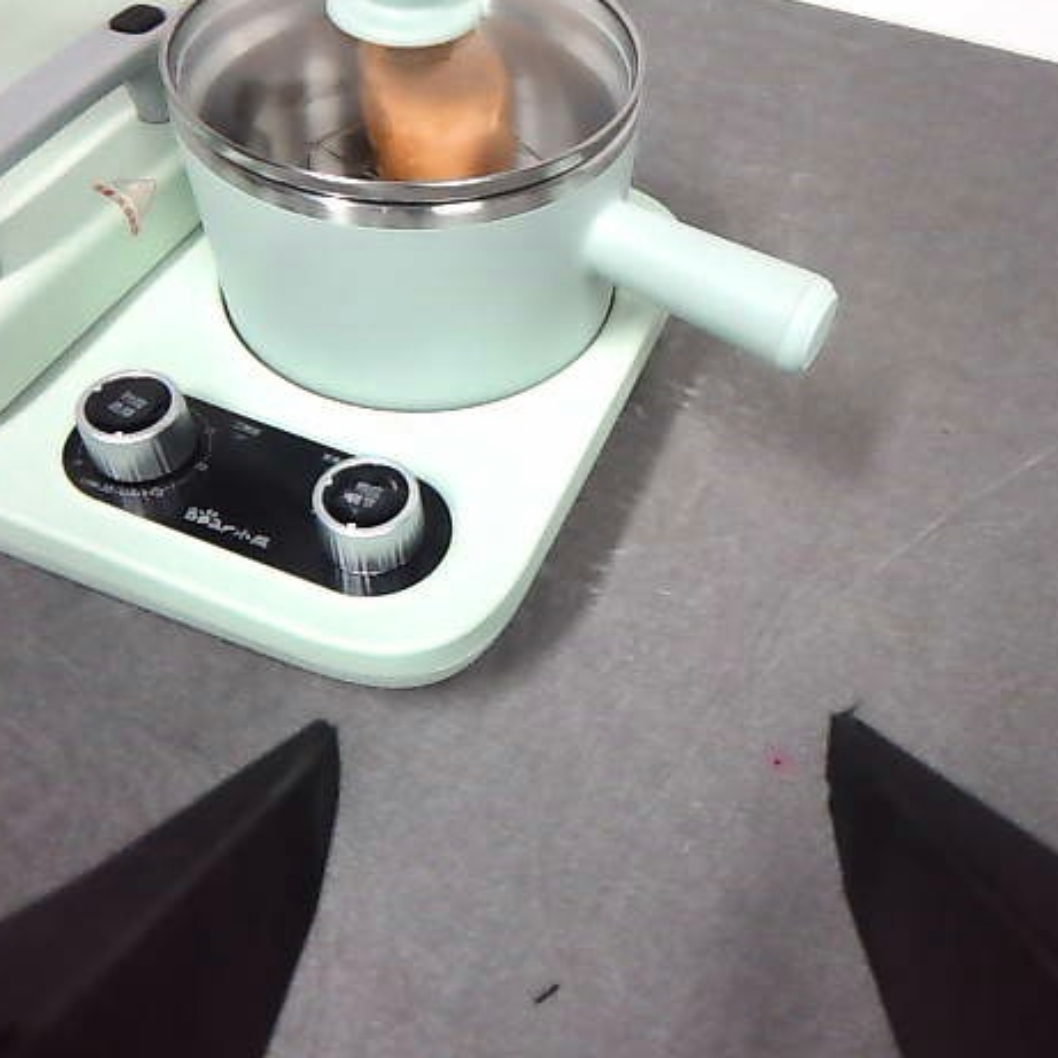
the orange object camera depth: 13.4 inches
